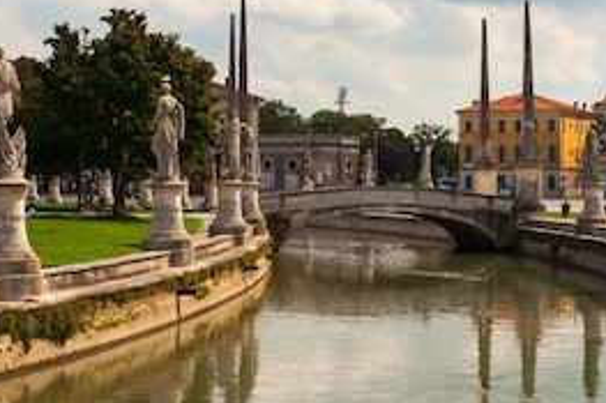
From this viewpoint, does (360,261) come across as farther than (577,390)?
Yes

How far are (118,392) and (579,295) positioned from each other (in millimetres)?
17214

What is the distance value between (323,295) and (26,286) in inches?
622

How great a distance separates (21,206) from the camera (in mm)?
19738

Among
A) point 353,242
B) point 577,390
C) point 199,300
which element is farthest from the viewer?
point 353,242

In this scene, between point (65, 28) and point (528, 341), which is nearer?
point (528, 341)

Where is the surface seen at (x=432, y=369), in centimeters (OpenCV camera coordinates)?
(209, 271, 1993)

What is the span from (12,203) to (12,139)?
40.1 inches

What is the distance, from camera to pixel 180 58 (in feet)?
163

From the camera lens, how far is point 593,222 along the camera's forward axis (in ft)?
132

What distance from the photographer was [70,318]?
2003cm

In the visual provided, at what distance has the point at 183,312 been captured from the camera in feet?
85.4

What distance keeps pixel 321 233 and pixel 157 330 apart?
46286 millimetres

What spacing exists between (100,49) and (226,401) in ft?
104

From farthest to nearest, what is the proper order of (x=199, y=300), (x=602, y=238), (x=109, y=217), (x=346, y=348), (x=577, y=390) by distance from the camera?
(x=109, y=217), (x=602, y=238), (x=199, y=300), (x=346, y=348), (x=577, y=390)

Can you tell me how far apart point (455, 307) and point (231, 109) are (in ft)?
43.5

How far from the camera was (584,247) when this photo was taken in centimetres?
3983

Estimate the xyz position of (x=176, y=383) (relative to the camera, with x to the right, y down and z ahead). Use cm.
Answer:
(-188, 272, 1891)

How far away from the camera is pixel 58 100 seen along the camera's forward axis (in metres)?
48.0

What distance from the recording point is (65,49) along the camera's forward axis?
163 ft

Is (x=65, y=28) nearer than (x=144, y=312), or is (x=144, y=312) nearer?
(x=144, y=312)

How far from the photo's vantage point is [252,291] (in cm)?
3361

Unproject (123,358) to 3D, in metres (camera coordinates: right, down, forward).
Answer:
(-2.93, 2.56, 20.82)
